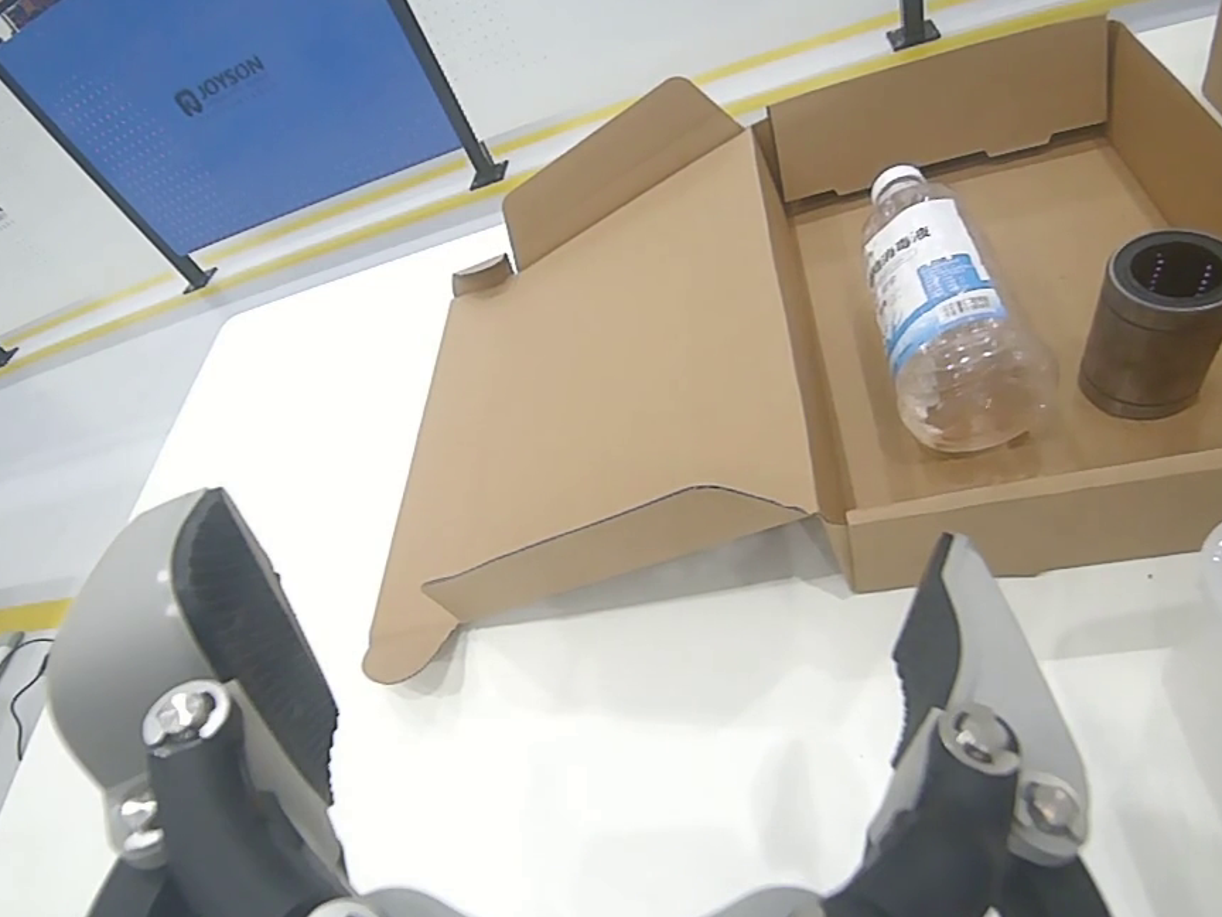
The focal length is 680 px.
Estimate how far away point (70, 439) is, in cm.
266.1
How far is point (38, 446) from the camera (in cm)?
273.3
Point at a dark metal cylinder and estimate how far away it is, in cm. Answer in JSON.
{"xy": [1159, 326], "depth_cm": 26.5}
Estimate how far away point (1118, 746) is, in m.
0.246
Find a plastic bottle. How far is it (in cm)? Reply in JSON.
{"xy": [941, 320], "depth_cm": 30.1}
